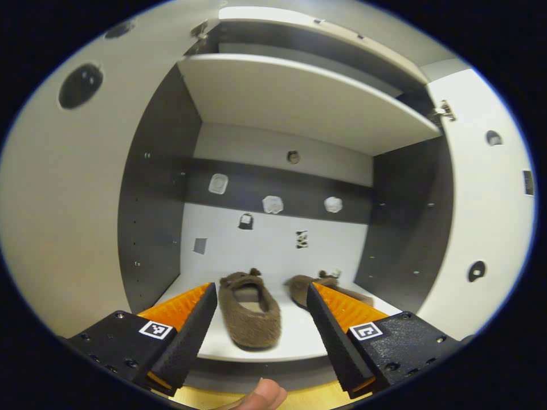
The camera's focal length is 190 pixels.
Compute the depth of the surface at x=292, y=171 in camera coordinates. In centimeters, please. 47.1
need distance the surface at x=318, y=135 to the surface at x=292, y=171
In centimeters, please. 13.1
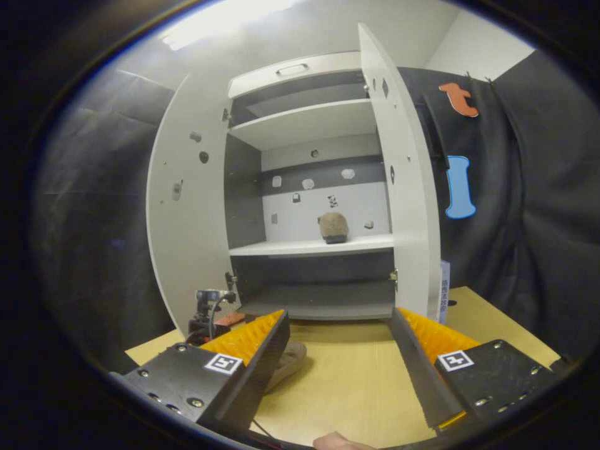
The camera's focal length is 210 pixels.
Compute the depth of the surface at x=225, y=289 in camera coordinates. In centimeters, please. 52.7
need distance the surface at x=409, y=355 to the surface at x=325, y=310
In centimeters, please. 43.5
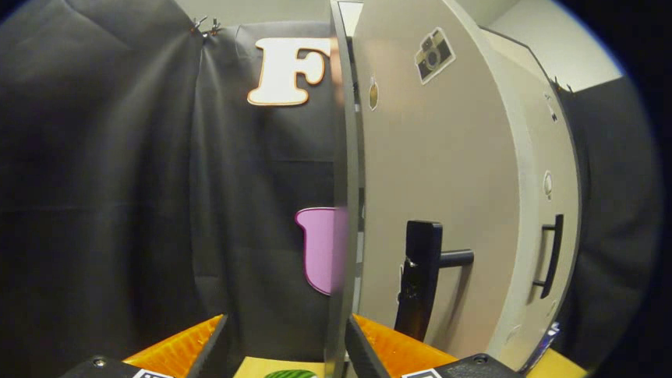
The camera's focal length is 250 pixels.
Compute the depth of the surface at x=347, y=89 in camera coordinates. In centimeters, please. 36.2
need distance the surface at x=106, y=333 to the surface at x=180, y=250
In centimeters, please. 32.7
